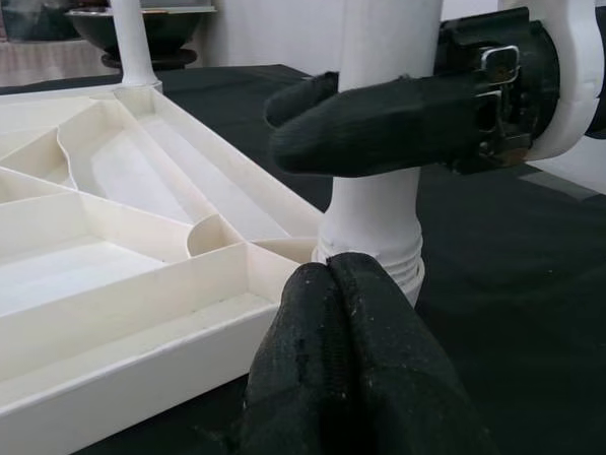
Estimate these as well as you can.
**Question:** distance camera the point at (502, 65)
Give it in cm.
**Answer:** That's 13.0 cm.

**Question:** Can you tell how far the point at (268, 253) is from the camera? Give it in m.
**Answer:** 0.218 m from the camera.

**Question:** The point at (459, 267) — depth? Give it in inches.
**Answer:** About 11.7 in.

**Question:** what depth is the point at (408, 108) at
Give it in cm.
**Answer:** The depth is 12.2 cm.

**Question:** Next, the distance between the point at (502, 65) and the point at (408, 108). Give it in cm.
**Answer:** 3.7 cm

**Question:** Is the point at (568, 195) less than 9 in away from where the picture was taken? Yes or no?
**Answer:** No.

